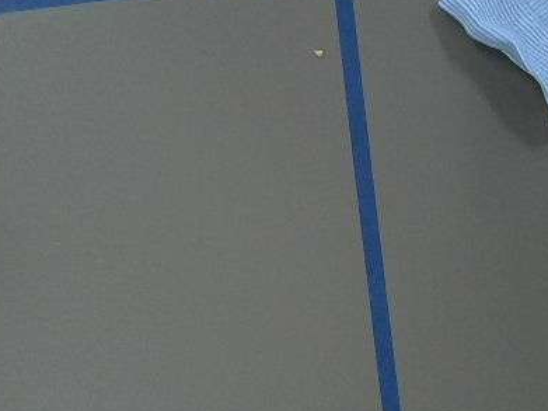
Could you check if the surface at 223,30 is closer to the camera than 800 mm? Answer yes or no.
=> Yes
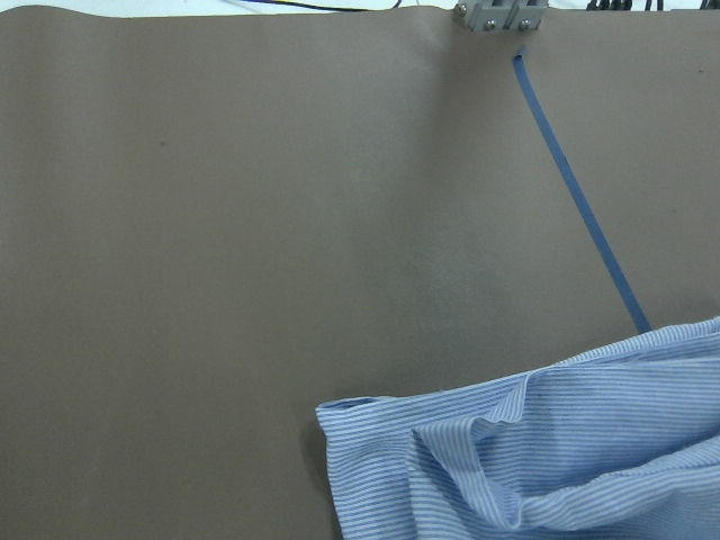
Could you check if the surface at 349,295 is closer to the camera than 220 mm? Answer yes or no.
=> No
